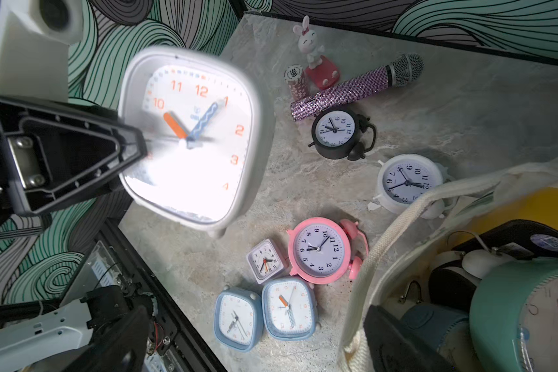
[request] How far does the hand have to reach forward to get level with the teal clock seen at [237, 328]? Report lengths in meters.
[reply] 0.202 meters.
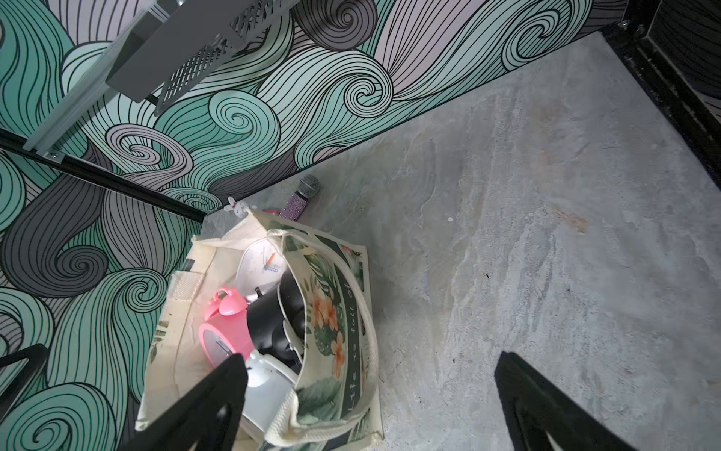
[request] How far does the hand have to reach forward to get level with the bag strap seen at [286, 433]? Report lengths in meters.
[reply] 0.049 meters.
